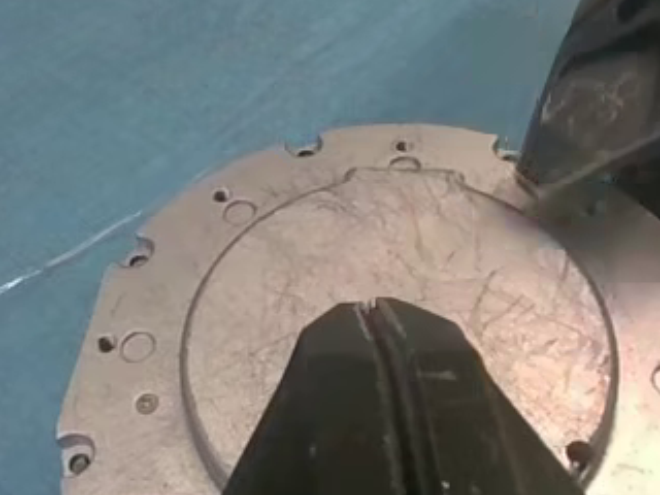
(1) the spot at 407,413 vs the lid at 419,246, which is further away
Solution: The lid at 419,246 is farther.
(2) Tell me how far into the scene the spot at 394,456 sits, measured from the camera. (Unit: centimetres)
Solution: Approximately 6.7 cm.
(3) Tell me: the spot at 318,75 or the spot at 126,333, which is nearer the camera?
Solution: I'd say the spot at 126,333.
